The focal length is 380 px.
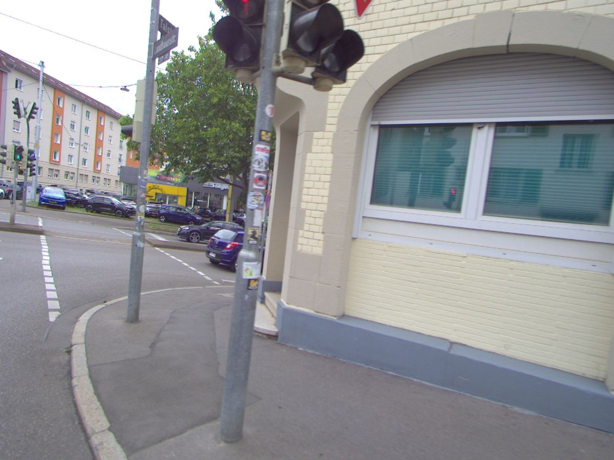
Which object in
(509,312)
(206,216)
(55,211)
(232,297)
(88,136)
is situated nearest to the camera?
(509,312)

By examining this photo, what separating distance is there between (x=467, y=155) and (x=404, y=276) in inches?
51.4

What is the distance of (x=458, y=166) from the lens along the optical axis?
3.83 metres

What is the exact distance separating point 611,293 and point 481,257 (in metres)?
0.97

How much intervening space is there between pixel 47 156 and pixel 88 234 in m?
50.3

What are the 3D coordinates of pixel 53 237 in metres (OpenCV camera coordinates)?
(-9.51, 0.28, 13.64)

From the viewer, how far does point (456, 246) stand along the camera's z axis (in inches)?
149

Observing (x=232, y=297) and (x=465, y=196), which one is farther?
(x=232, y=297)

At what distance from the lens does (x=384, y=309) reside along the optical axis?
13.4ft

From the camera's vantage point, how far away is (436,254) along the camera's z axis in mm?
3865

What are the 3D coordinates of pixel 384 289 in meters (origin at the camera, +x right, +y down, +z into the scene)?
(0.83, 0.62, 4.10)

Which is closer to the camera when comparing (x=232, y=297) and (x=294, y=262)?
(x=294, y=262)

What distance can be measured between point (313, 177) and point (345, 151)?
18.0 inches

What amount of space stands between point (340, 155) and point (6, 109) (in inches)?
2404

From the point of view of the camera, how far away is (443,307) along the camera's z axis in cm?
381

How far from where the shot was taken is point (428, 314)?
12.7ft

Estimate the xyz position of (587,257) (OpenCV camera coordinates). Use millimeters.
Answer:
(2352, 228, 3329)

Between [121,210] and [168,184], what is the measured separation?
39.4 feet

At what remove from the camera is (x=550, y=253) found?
3.44 meters

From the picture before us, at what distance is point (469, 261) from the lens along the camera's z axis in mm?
3712

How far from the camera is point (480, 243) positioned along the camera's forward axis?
12.1 ft

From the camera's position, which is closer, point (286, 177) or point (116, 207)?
point (286, 177)

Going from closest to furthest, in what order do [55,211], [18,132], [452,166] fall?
[452,166] → [55,211] → [18,132]
